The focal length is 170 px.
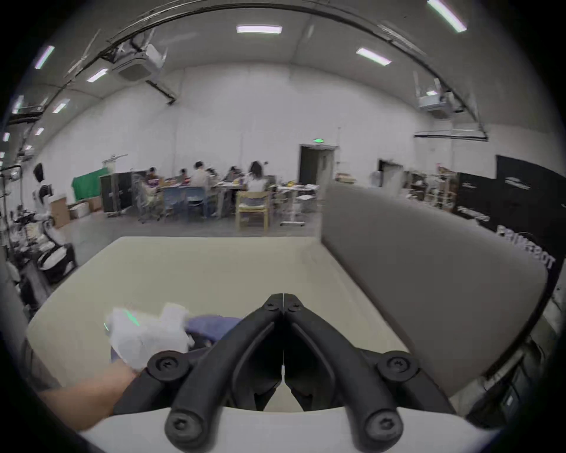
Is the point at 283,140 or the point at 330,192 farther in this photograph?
the point at 283,140

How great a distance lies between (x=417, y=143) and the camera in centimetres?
620.4

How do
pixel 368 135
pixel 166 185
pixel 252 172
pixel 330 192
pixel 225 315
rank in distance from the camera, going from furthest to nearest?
pixel 368 135 → pixel 166 185 → pixel 252 172 → pixel 330 192 → pixel 225 315

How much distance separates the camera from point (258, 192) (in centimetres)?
277.1

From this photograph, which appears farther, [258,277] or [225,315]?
[258,277]

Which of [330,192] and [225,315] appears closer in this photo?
[225,315]

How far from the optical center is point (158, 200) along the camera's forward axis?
3.220 metres

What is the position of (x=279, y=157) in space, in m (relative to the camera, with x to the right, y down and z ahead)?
(-0.130, -2.476, 5.622)

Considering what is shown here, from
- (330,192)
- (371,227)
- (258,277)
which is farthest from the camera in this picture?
(330,192)

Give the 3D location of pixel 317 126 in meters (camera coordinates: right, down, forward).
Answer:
(1.287, -3.733, 5.438)

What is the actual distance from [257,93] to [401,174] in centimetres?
747.6

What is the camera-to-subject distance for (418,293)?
0.443 meters

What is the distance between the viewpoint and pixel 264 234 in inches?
113.23

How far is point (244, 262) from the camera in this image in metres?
1.034

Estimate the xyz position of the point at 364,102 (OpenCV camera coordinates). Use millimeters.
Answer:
(3446, -5272, 5257)

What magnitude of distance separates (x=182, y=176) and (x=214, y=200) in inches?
64.82

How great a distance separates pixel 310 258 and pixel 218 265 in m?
0.605

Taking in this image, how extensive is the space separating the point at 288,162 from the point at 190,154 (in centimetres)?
357.4

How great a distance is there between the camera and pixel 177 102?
422.0cm

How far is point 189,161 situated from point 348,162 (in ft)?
19.742

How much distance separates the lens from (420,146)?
6.303 m

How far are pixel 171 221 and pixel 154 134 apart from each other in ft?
13.751

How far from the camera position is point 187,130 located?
15.407 feet
